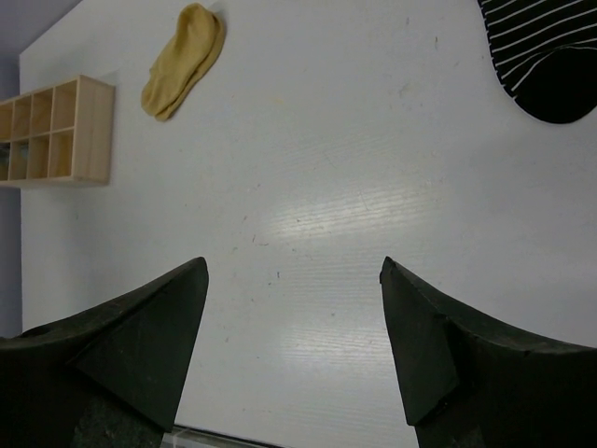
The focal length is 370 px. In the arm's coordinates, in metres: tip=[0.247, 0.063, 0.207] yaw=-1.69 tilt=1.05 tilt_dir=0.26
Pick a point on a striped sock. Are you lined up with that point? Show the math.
Striped sock: at (542, 39)
Going straight down, the gripper lands at: (427, 256)
Gap right in the picture ≈ 0.090 m
Gap up in the picture ≈ 0.164 m
Picture right, in the arm's axes = (cos(yaw), sin(yaw)) = (cos(-1.69), sin(-1.69)) = (-0.119, -0.993)
Picture up, in the arm's axes = (-sin(yaw), cos(yaw)) = (0.993, -0.119)
Move = gap right × picture right + gap up × picture up = 0.090 × (-0.119, -0.993) + 0.164 × (0.993, -0.119) = (0.152, -0.109) m
Goal = tip + move = (0.247, 0.063) + (0.152, -0.109) = (0.399, -0.046) m
Distance to move = √(0.152² + (-0.109)²) = 0.187 m
Lined up (within 0.02 m)? 0.187 ≥ 0.02, so no
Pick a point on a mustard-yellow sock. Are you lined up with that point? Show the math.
Mustard-yellow sock: at (191, 51)
Going straight down, the gripper lands at: (427, 256)
Gap right in the picture ≈ -0.289 m
Gap up in the picture ≈ 0.257 m
Picture right, in the arm's axes = (cos(yaw), sin(yaw)) = (cos(-1.69), sin(-1.69)) = (-0.119, -0.993)
Picture up, in the arm's axes = (-sin(yaw), cos(yaw)) = (0.993, -0.119)
Move = gap right × picture right + gap up × picture up = -0.289 × (-0.119, -0.993) + 0.257 × (0.993, -0.119) = (0.290, 0.256) m
Goal = tip + move = (0.247, 0.063) + (0.290, 0.256) = (0.537, 0.319) m
Distance to move = √(0.290² + 0.256²) = 0.387 m
Lined up (within 0.02 m)? 0.387 ≥ 0.02, so no
